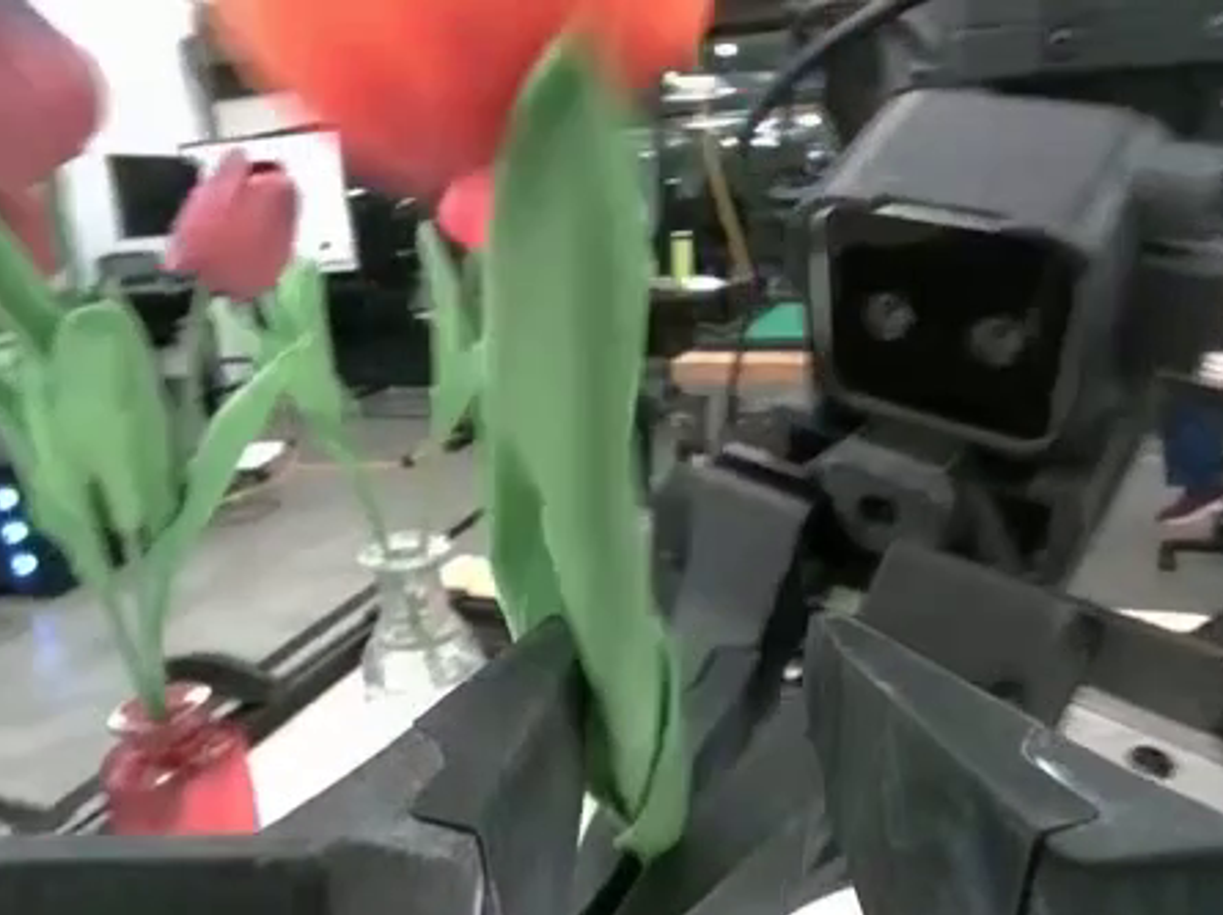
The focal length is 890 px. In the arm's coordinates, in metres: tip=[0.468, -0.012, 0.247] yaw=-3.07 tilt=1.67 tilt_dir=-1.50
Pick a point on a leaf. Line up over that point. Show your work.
Leaf: pixel (619, 757)
Spot straight below the gripper: (699, 860)
Gap right in the picture ≈ -0.010 m
Gap up in the picture ≈ -0.012 m (measured parallel to the ground, though from here the point appears above the landing spot)
Picture right, in the arm's axes = (cos(yaw), sin(yaw)) = (cos(-3.07), sin(-3.07)) = (-0.997, -0.072)
Picture up, in the arm's axes = (-sin(yaw), cos(yaw)) = (0.072, -0.997)
Move = gap right * picture right + gap up * picture up = -0.010 * (-0.997, -0.072) + (-0.012) * (0.072, -0.997) = (0.009, 0.013) m
New position = tip + move = (0.468, -0.012) + (0.009, 0.013) = (0.477, 0.001) m
Length of the move = sqrt(0.009^2 + 0.013^2) = 0.016 m
Already lined up (within 0.02 m)? 0.016 < 0.02, so yes
